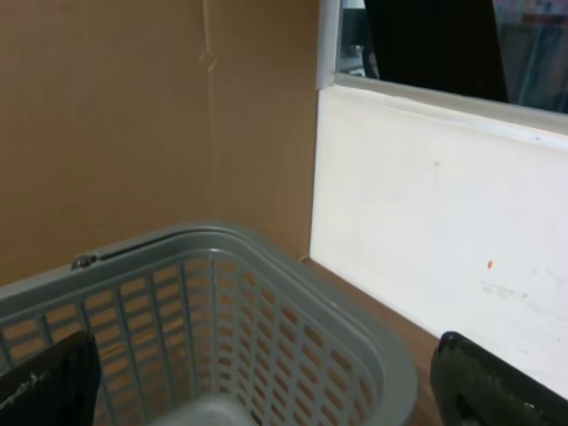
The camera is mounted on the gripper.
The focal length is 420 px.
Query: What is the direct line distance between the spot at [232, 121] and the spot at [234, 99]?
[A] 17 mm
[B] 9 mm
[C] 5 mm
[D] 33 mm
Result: D
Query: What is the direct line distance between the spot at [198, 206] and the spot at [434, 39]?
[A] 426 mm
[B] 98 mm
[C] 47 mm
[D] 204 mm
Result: A
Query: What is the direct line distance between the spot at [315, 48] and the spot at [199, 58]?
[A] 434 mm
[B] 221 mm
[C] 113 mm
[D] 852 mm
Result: B
